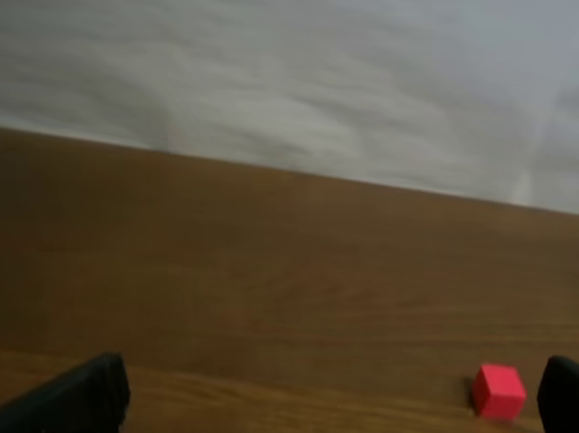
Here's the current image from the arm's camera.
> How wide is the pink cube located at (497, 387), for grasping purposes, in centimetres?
3.6
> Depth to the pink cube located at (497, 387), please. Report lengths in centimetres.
30.1
